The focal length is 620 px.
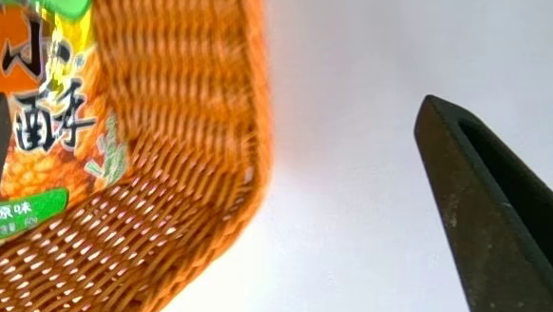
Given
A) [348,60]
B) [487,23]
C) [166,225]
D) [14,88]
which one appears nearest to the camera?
[14,88]

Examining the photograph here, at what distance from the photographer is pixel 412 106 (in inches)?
10.82

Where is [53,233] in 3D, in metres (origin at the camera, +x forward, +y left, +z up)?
(0.289, 0.109, -0.038)

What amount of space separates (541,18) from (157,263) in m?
0.185

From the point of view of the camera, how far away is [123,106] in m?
0.326

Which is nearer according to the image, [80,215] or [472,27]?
[472,27]

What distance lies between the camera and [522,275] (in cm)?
8.9

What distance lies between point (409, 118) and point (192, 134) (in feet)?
0.356

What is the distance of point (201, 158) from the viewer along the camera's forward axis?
32.5cm

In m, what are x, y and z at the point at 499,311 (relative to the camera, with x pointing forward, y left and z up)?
(0.096, -0.031, -0.022)

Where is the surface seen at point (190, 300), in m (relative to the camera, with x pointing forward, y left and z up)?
(0.468, 0.067, -0.110)

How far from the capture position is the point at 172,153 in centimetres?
32.7

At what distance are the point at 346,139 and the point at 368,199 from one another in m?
0.034

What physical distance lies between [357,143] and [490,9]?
3.59 inches

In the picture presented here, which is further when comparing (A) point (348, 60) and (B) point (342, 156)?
(B) point (342, 156)

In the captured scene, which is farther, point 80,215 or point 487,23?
point 80,215

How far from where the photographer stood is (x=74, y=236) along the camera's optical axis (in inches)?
11.48

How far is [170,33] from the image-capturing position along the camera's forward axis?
0.296 meters

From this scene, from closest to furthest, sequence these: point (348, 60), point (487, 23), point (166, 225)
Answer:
1. point (487, 23)
2. point (348, 60)
3. point (166, 225)

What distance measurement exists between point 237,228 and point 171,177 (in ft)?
0.144

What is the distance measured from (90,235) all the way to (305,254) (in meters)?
0.133

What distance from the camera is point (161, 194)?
31.6cm

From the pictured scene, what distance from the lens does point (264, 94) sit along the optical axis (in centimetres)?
30.4
